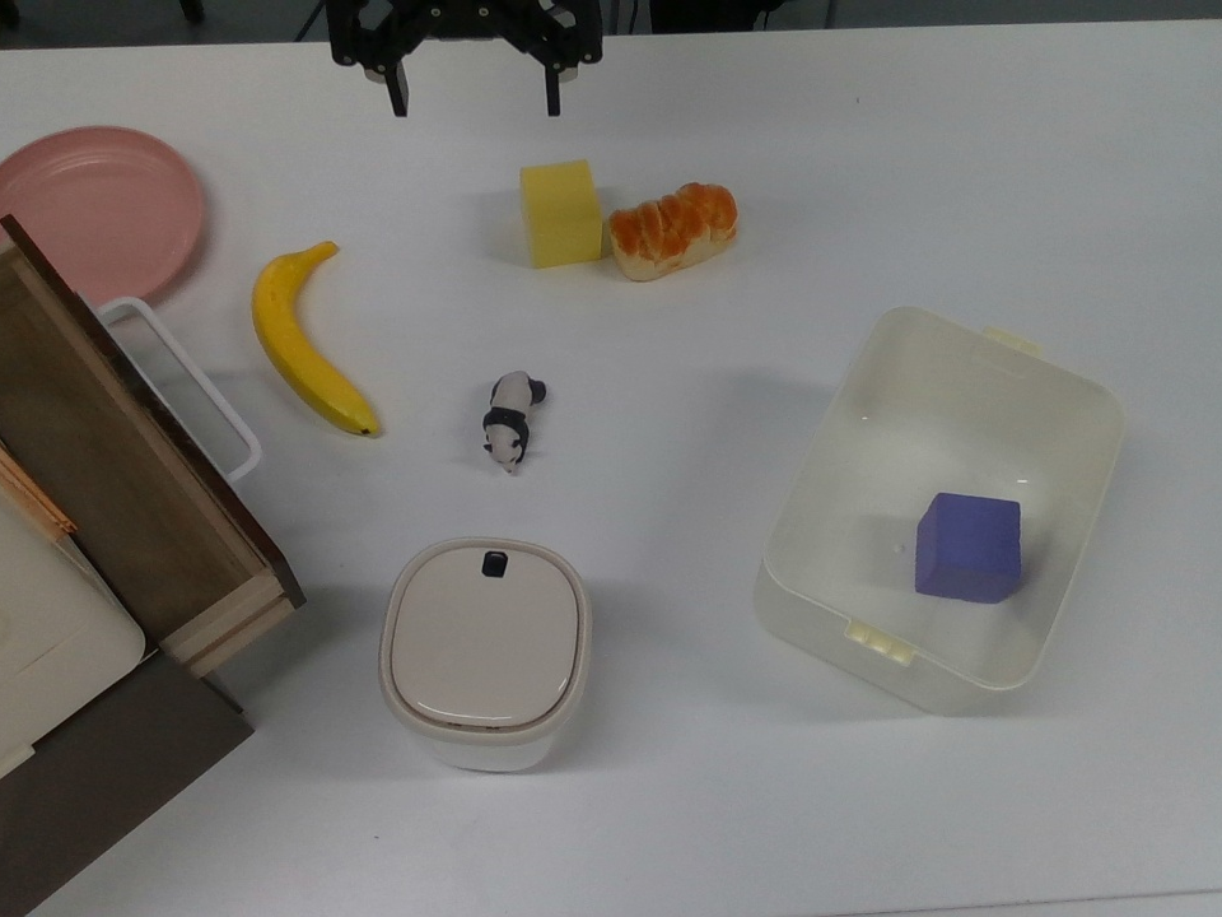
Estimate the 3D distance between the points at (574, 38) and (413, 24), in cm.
8.9
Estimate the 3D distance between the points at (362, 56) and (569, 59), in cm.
11.9
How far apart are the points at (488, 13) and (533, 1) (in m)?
0.044
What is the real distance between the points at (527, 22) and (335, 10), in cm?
10.5
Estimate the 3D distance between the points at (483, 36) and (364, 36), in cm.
7.1
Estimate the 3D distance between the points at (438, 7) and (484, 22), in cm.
2.5
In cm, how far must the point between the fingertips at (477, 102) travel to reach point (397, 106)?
4.9
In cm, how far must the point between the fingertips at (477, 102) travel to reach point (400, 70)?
5.0
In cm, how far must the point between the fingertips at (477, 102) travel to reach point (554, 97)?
5.2
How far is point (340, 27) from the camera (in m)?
0.626
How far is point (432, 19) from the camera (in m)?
0.611
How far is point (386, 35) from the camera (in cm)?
65.4
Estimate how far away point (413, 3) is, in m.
0.610
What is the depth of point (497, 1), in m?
0.610
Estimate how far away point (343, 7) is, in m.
0.612
